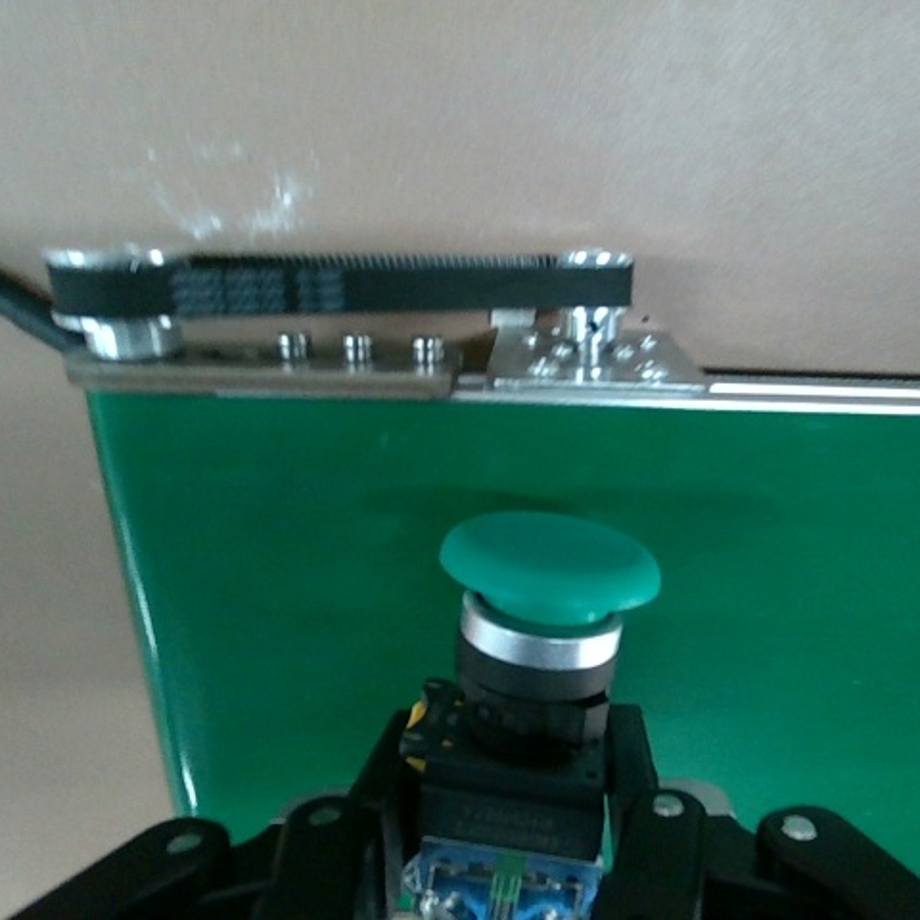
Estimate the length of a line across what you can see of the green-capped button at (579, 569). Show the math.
Real span ≈ 3.9 cm
Endpoints: (445, 569), (658, 569)
Apparent span = 658 - 445 = 213 px
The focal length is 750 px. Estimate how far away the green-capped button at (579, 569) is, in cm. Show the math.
Depth = focal length · real span / apparent span = 750 · 3.9 / 213 = 13.7 cm
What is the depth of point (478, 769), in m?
0.12
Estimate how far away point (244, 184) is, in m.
0.20
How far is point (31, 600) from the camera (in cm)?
24.6
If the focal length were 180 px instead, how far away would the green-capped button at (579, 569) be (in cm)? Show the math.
Depth = focal length · real span / apparent span = 180 · 3.9 / 213 = 3.3 cm
